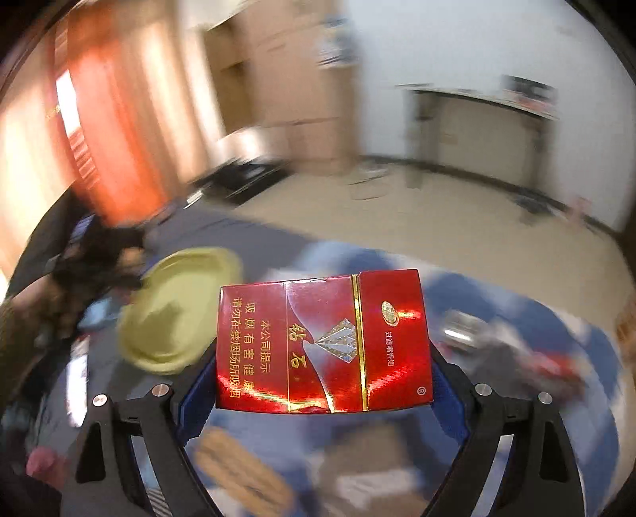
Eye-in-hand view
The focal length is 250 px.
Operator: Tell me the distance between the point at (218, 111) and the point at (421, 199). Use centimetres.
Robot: ~183 cm.
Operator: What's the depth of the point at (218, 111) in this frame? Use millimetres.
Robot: ~1667 mm.
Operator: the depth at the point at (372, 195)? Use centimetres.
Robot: ~157 cm.
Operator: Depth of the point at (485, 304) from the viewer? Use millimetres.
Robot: ~302 mm.
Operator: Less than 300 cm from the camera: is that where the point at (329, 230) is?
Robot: Yep.
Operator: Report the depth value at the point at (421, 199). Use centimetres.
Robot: ~146 cm.
